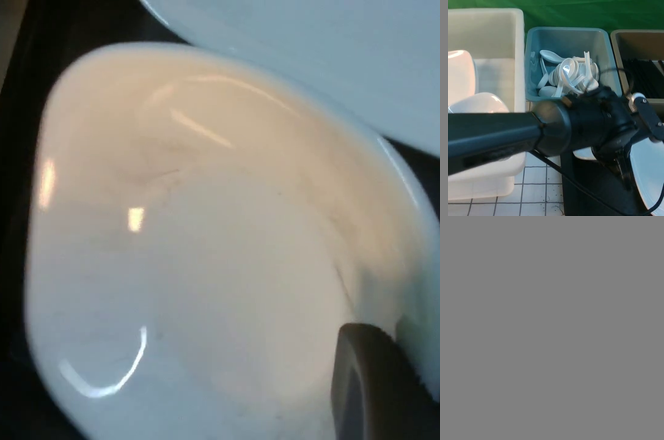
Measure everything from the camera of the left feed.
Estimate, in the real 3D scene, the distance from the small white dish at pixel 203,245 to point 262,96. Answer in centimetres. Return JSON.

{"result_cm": 3.9}

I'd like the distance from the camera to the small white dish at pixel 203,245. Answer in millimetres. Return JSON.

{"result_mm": 140}

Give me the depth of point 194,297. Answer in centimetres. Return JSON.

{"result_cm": 14.2}

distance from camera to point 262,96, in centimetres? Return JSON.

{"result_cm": 12.8}

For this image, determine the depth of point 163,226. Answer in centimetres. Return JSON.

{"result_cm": 14.2}

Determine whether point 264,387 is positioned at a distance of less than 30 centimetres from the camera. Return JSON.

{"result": true}

